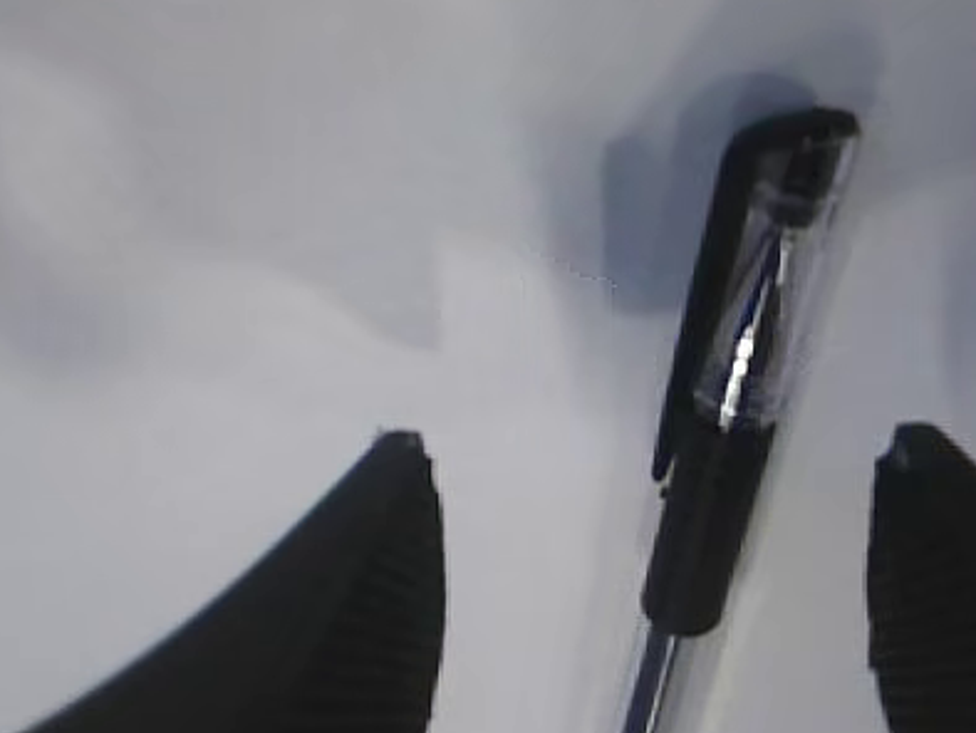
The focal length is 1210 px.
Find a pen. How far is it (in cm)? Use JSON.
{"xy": [788, 162], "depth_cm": 12.4}
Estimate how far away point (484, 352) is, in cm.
14.8
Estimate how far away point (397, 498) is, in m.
0.10
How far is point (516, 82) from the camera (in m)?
0.13
